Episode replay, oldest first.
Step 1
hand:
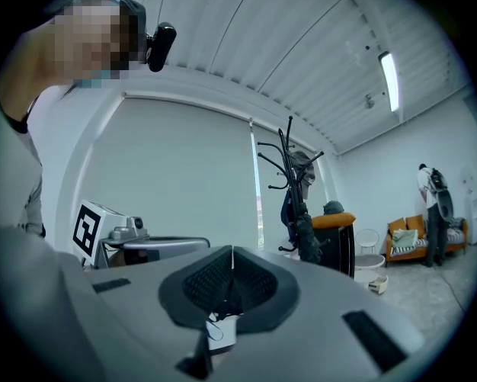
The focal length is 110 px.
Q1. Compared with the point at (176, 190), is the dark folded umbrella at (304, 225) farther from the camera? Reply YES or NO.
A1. NO.

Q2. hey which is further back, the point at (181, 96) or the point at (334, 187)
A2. Of the two, the point at (181, 96) and the point at (334, 187), the farther is the point at (334, 187).

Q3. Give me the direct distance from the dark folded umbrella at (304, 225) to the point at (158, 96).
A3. The 3D distance between the dark folded umbrella at (304, 225) and the point at (158, 96) comes to 1.846 m.

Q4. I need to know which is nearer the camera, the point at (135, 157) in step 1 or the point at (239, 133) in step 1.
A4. Checking the point at (135, 157) in step 1 against the point at (239, 133) in step 1, the one with less depth is the point at (135, 157) in step 1.

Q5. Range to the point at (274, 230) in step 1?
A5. The point at (274, 230) in step 1 appears at a camera distance of 1.225 m.

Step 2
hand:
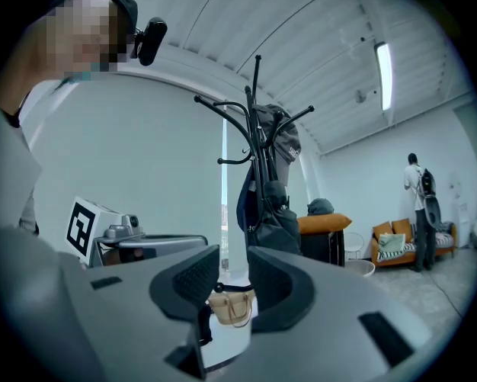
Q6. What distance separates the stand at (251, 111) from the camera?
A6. The stand at (251, 111) appears at a camera distance of 0.352 m.

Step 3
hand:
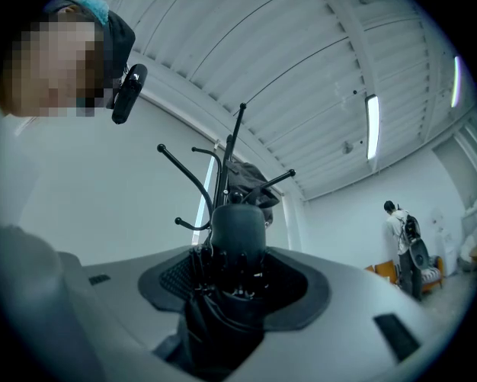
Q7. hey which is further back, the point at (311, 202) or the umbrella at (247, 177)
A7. For the point at (311, 202) versus the umbrella at (247, 177), the deeper object is the point at (311, 202).

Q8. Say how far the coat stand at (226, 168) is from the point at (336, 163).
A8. Going straight from the coat stand at (226, 168) to the point at (336, 163) covers 2.714 m.

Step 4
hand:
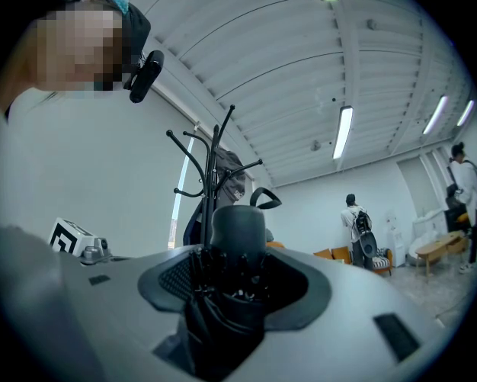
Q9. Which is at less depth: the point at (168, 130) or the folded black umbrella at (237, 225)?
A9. Out of the point at (168, 130) and the folded black umbrella at (237, 225), closest to the camera is the folded black umbrella at (237, 225).

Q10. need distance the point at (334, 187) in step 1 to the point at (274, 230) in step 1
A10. A string stretched from the point at (334, 187) in step 1 to the point at (274, 230) in step 1 would measure 1.780 m.

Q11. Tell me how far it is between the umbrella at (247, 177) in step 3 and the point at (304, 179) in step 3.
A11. The distance of the umbrella at (247, 177) in step 3 from the point at (304, 179) in step 3 is about 2.656 m.

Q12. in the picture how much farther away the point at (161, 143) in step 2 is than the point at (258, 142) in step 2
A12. Behind the point at (258, 142) in step 2, at a greater camera distance, sits the point at (161, 143) in step 2, by 0.450 m.

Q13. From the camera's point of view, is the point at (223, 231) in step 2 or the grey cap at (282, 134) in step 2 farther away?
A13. Of the pair the grey cap at (282, 134) in step 2 and the point at (223, 231) in step 2, the one farther out is the point at (223, 231) in step 2.

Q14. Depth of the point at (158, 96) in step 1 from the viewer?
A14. From the lens, the point at (158, 96) in step 1 is about 0.969 m away.

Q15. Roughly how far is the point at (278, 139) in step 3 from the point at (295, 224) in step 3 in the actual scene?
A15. The distance of the point at (278, 139) in step 3 from the point at (295, 224) in step 3 is about 1.547 m.

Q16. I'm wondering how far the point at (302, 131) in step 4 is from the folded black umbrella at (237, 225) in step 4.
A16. The point at (302, 131) in step 4 lies at a distance from the folded black umbrella at (237, 225) in step 4 of about 2.369 m.

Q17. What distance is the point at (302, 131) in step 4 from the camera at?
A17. The range from the camera to the point at (302, 131) in step 4 is 1.821 m.

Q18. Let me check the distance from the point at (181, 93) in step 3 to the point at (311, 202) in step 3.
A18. In the real scene, the point at (181, 93) in step 3 and the point at (311, 202) in step 3 are separated by 3.448 m, point to point.

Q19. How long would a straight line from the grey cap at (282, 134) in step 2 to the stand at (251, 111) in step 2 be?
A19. As the crow flies, the grey cap at (282, 134) in step 2 to the stand at (251, 111) in step 2 is 0.138 m.

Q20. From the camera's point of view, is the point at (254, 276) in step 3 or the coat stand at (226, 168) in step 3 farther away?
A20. For the coat stand at (226, 168) in step 3 versus the point at (254, 276) in step 3, the deeper object is the coat stand at (226, 168) in step 3.

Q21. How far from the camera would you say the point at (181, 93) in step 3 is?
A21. From where the picture was taken, the point at (181, 93) in step 3 is about 0.996 m away.

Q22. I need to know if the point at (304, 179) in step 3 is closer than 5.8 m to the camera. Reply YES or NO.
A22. YES.

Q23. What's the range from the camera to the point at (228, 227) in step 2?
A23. Measured from the camera, the point at (228, 227) in step 2 is 0.894 m away.

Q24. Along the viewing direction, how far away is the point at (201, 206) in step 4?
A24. The point at (201, 206) in step 4 has a depth from the camera of 0.368 m.

